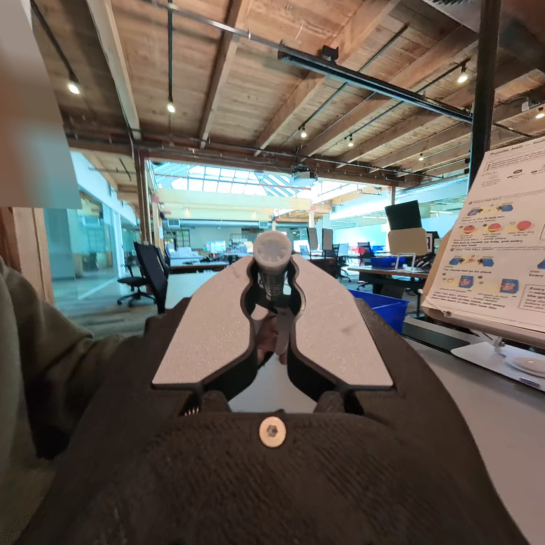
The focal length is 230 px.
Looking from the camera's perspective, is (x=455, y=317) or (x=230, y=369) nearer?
(x=230, y=369)

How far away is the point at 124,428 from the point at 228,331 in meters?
0.04

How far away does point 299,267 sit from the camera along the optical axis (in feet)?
0.38

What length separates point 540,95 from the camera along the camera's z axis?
377.1cm

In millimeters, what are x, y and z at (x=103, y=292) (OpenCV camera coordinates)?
(-3685, 443, 4993)

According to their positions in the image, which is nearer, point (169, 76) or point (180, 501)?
point (180, 501)

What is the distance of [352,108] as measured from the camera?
13.636 feet

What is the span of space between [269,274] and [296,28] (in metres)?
3.74

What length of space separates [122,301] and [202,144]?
354.8 cm

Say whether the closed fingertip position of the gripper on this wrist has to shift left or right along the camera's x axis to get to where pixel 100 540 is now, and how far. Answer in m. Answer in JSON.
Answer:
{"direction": "left", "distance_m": 0.028}

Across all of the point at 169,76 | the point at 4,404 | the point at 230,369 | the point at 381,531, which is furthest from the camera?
the point at 169,76

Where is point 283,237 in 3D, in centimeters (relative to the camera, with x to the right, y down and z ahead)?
(0.6, -1.8, 11.8)

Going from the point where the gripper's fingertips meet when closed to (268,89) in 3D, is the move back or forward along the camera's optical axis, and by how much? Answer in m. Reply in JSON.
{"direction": "forward", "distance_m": 3.459}

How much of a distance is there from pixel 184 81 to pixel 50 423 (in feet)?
14.62

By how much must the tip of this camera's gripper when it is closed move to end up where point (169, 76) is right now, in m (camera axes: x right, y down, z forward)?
(-1.437, -2.734, 3.058)

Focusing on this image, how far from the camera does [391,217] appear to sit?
2053mm

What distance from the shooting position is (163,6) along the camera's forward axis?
195.2 cm

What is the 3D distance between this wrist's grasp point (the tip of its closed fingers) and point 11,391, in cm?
31.6

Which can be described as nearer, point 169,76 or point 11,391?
point 11,391

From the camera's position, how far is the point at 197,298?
9.4 centimetres

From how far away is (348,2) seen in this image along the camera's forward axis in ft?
7.71

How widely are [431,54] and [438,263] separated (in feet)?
13.13

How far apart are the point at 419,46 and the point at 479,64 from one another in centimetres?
327.1

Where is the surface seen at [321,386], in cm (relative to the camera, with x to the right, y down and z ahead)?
(1.5, 3.4, 6.8)

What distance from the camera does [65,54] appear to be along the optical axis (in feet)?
9.54

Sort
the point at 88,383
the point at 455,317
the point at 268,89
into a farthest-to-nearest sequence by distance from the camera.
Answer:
the point at 268,89, the point at 455,317, the point at 88,383

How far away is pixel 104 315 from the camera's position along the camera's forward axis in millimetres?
3463
